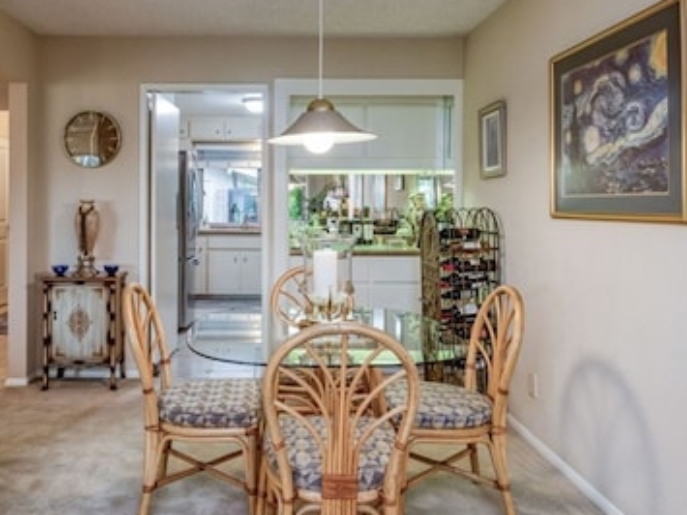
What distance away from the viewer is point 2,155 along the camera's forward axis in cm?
636

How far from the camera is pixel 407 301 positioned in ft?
15.1

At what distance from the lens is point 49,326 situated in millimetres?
3804

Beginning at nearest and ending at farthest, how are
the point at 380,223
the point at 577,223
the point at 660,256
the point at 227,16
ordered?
the point at 660,256 → the point at 577,223 → the point at 227,16 → the point at 380,223

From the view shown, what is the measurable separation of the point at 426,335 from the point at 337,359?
1.97 feet

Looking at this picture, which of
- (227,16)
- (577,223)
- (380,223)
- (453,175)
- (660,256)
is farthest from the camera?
(380,223)

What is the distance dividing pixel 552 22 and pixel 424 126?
1794mm

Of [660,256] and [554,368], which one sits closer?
[660,256]

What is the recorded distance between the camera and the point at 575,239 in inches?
112

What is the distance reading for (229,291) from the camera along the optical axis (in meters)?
7.39

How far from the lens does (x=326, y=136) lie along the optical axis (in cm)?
255

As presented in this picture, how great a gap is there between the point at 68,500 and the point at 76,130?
2.64 metres

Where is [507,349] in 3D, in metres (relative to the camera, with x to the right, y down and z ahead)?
(0.61, 0.34, 2.35)

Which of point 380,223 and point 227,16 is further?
point 380,223

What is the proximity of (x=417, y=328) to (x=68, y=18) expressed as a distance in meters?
2.99

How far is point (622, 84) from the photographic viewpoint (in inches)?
93.5

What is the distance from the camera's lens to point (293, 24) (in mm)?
3793

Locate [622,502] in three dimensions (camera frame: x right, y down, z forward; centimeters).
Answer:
(107, 95, 254)

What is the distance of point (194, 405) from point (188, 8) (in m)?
2.49

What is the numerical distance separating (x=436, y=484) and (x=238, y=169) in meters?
5.65

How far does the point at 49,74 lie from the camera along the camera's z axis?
3.90 meters

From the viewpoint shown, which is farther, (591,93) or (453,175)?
(453,175)

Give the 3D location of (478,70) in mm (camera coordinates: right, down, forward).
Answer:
(932, -1329, 4045)
